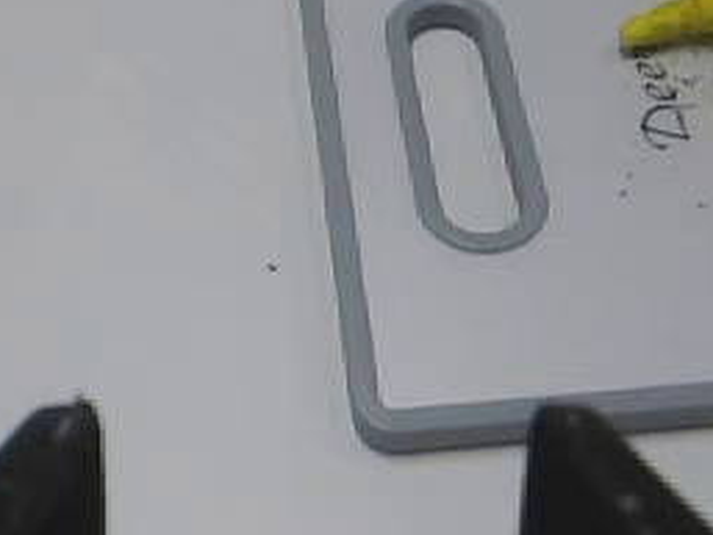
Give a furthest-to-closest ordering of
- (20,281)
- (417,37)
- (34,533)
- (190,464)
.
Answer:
(417,37) → (20,281) → (190,464) → (34,533)

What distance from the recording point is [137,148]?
1.484 ft

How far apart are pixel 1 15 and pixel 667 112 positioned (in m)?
0.240

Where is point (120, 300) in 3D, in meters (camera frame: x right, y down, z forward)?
(-0.072, 0.010, 0.417)

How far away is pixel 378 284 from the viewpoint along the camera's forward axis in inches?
16.35

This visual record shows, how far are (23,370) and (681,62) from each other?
24.0 centimetres

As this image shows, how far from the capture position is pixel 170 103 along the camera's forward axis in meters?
0.463

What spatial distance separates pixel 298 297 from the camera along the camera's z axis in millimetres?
416

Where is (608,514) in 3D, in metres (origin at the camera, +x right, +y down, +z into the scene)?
(0.018, 0.017, 0.099)

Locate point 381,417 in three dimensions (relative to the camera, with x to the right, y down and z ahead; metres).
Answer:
(0.007, 0.042, 0.387)

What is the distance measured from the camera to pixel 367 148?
446mm

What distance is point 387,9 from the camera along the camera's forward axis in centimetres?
48.4

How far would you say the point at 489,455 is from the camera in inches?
15.19

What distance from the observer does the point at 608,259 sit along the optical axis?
419 mm

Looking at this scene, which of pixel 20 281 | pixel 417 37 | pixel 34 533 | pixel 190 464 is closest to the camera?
pixel 34 533

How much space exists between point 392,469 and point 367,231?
3.14 inches

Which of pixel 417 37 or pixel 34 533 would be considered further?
pixel 417 37

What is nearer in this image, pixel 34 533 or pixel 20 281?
pixel 34 533

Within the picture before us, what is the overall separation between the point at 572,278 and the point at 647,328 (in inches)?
1.04

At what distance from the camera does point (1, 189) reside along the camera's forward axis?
443 mm

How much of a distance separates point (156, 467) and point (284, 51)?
0.164 meters

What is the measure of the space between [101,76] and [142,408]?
0.445 feet

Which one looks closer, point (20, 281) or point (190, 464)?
point (190, 464)
